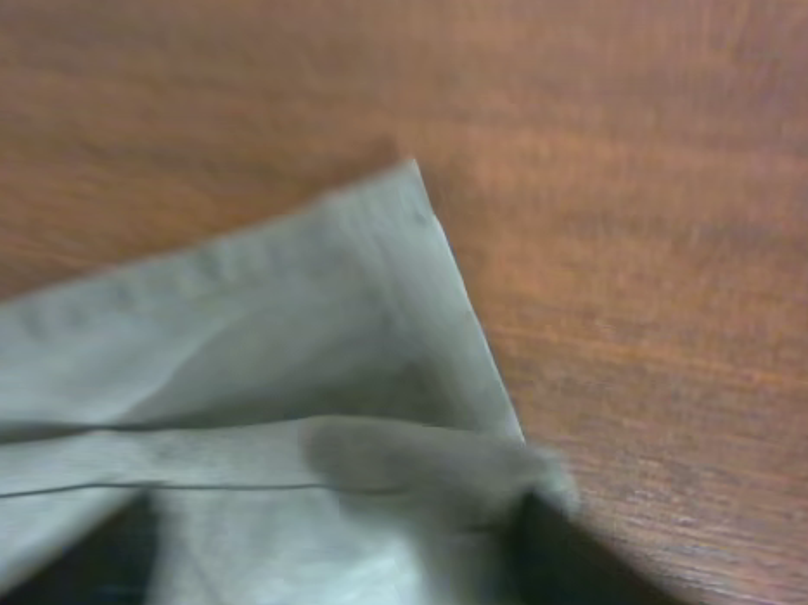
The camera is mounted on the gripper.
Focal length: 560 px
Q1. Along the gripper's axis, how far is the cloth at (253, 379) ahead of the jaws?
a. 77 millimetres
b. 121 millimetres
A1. a.

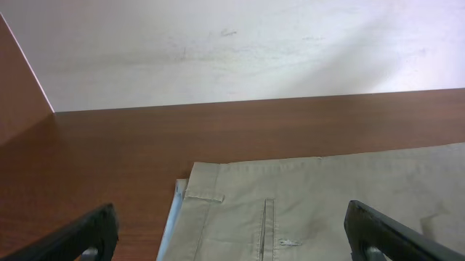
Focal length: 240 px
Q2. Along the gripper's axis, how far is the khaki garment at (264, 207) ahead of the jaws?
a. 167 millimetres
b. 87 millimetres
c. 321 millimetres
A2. a.

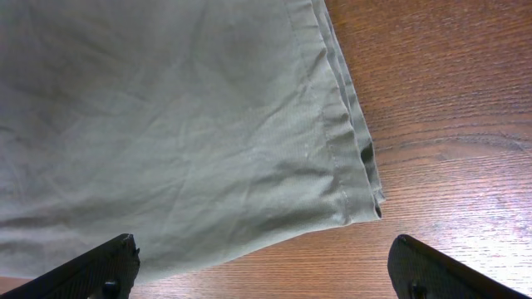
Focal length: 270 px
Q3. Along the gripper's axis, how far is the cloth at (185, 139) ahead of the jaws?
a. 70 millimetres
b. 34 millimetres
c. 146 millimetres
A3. c.

